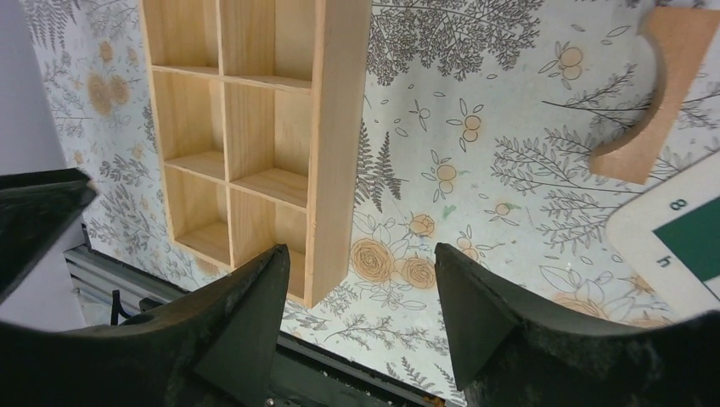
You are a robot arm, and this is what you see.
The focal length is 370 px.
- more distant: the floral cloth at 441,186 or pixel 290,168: pixel 290,168
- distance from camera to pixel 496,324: 8.2 centimetres
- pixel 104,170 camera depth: 45.7 centimetres
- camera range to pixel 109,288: 55.3 centimetres
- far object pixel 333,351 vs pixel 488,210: pixel 333,351
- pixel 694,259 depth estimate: 19.5 centimetres
